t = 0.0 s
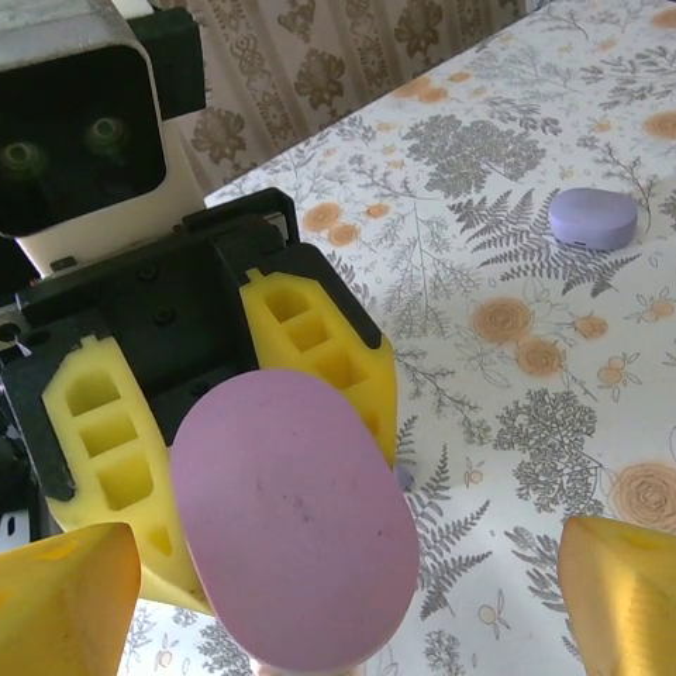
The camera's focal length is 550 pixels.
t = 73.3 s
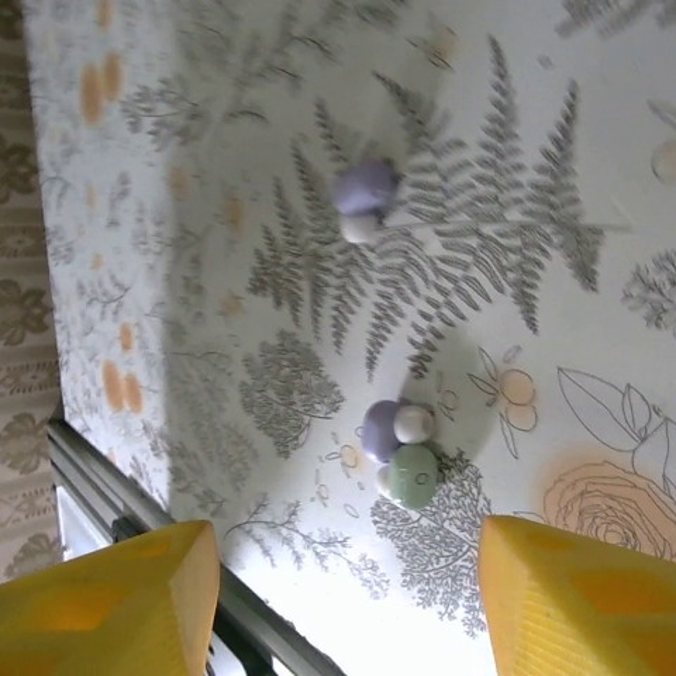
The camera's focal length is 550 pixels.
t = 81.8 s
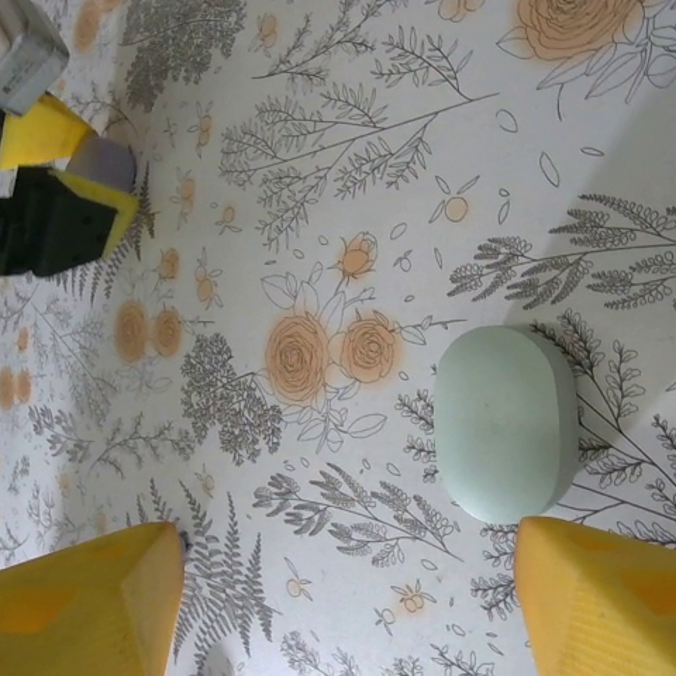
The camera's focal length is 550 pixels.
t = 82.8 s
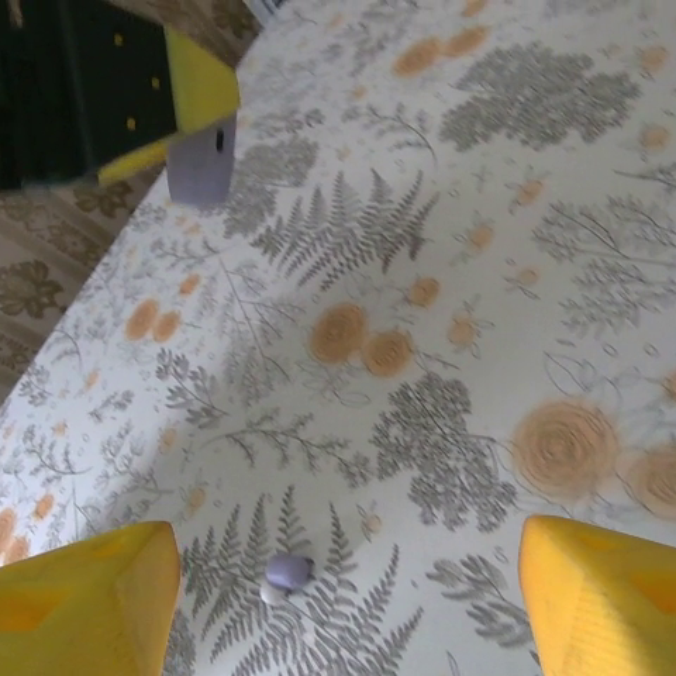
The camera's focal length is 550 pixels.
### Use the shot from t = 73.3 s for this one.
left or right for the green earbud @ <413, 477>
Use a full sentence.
To bring the tool in line with the green earbud @ <413, 477>, nudge it right.

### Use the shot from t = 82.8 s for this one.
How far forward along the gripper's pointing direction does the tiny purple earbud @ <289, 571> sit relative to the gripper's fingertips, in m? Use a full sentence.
Along the tool axis, the tiny purple earbud @ <289, 571> sits beyond the tool tip by 0.117 m.

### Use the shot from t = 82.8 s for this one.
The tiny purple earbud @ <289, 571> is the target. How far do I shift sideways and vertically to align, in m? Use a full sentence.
For a straight-on approach to the tiny purple earbud @ <289, 571>, shift the end effector 0.025 m left and 0.136 m down.

